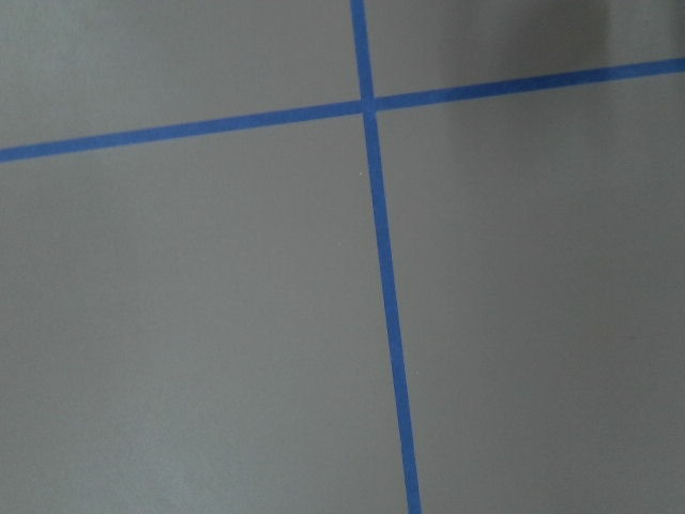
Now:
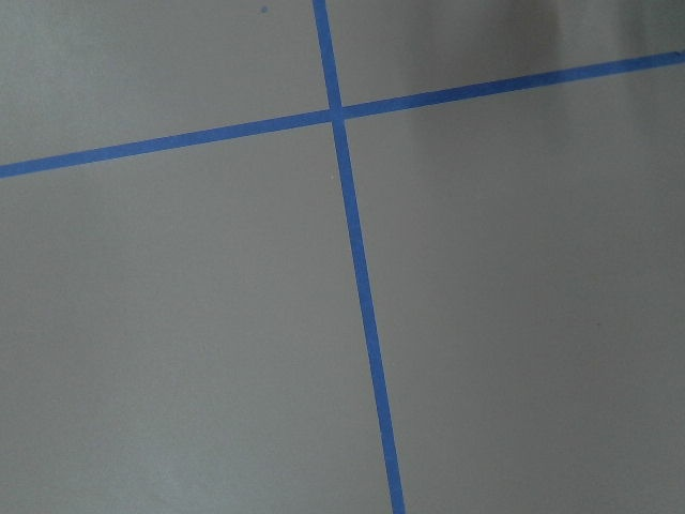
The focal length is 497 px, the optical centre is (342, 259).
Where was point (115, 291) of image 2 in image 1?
[126, 285]
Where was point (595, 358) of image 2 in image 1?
[629, 373]
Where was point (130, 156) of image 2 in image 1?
[146, 143]
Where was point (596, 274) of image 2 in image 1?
[635, 286]
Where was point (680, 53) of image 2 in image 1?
out of view
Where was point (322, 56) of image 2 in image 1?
[355, 42]
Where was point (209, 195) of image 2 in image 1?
[229, 187]
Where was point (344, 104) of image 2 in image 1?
[376, 95]
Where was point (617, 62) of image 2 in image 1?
[669, 61]
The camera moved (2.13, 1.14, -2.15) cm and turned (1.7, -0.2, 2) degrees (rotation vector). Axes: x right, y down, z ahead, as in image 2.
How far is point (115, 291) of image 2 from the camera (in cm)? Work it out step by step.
In image 1: (126, 285)
Lens distortion: small
Without the rotation = (126, 285) rotated by (-1.7, 0.2, -2) degrees = (129, 307)
Disparity in y = 307 - 291 = 16 px
Pixels from centre = 307 - 259 = 48 px
Depth = (focal length * move down - pixels from centre * move ahead) / disparity = (497 * 1.14 - 48 * (-2.15)) / 16 = (566.58 - (-103.2)) / 16 = 669.78 / 16 = 41.9 cm
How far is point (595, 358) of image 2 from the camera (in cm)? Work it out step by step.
In image 1: (629, 373)
Lens distortion: small
Without the rotation = (629, 373) rotated by (-1.7, 0.2, -2) degrees = (637, 379)
Disparity in x = 637 - 595 = 42 px
Pixels from centre = 637 - 342 = 295 px
Depth = (focal length * move right - pixels from centre * move ahead) / disparity = (497 * 2.13 - 295 * (-2.15)) / 42 = (1058.61 - (-634.25)) / 42 = 1692.86 / 42 = 40.3 cm
